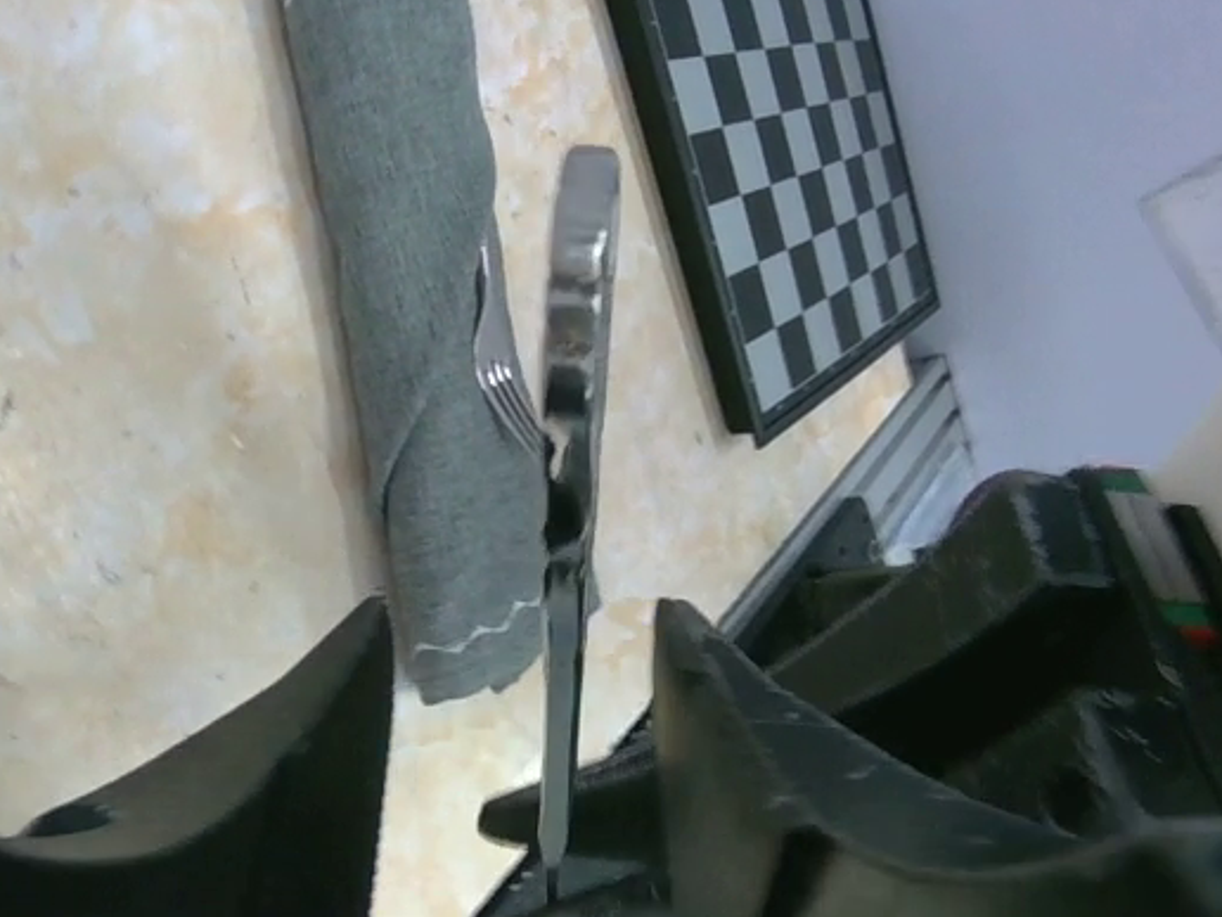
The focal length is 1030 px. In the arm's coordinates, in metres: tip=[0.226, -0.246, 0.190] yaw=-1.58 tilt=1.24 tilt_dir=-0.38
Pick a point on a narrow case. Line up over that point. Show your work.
Narrow case: pixel (417, 231)
Spot straight below the gripper: (35, 663)
Gap right in the image ≈ 0.096 m
Gap up in the image ≈ 0.145 m
Image right, in the arm's axes = (cos(yaw), sin(yaw)) = (cos(-1.58), sin(-1.58)) = (-0.009, -1.000)
Image up, in the arm's axes = (-sin(yaw), cos(yaw)) = (1.000, -0.009)
Move = gap right × image right + gap up × image up = 0.096 × (-0.009, -1.000) + 0.145 × (1.000, -0.009) = (0.144, -0.097) m
New position = tip + move = (0.226, -0.246) + (0.144, -0.097) = (0.370, -0.343) m
Distance to move = √(0.144² + (-0.097)²) = 0.174 m
Lined up before the move (within 0.02 m)? 0.174 ≥ 0.02, so no
